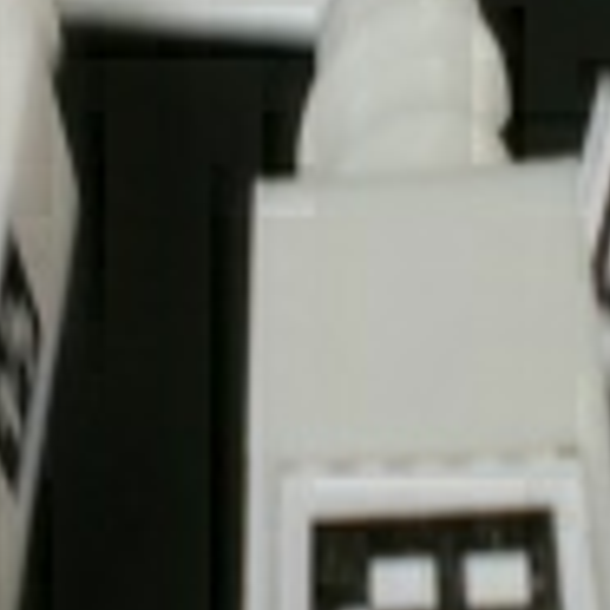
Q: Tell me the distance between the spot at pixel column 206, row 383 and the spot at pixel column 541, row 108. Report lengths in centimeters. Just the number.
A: 7.2
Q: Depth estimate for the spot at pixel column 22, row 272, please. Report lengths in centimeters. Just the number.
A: 17.5
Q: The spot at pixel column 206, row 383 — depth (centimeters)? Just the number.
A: 18.7
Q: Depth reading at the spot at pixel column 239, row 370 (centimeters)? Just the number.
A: 18.7
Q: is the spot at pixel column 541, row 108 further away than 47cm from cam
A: no
